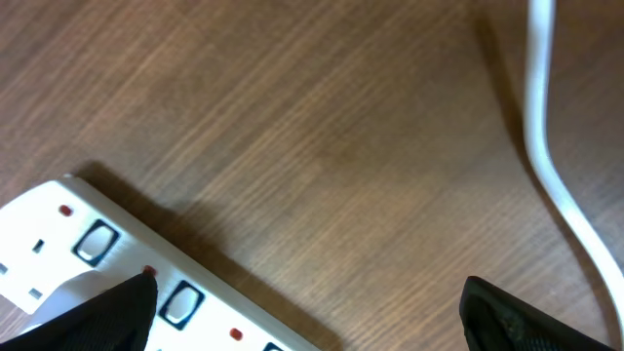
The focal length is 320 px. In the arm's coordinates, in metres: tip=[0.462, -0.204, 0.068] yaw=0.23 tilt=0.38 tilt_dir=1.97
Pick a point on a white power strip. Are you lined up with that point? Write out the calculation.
White power strip: pixel (70, 235)
Where the gripper would land: (319, 231)
Error right in the image ≈ -0.125 m
Error up in the image ≈ 0.001 m
Image right, in the arm's axes = (cos(yaw), sin(yaw)) = (cos(0.23), sin(0.23)) = (0.974, 0.228)
Image up, in the arm's axes = (-sin(yaw), cos(yaw)) = (-0.228, 0.974)
Move = error right · image right + error up · image up = -0.125 · (0.974, 0.228) + 0.001 · (-0.228, 0.974) = (-0.122, -0.028) m
Target = tip + move = (0.462, -0.204) + (-0.122, -0.028) = (0.340, -0.232) m
Length of the move = √((-0.122)² + (-0.028)²) = 0.125 m
Lined up (within 0.02 m)? 0.125 ≥ 0.02, so no
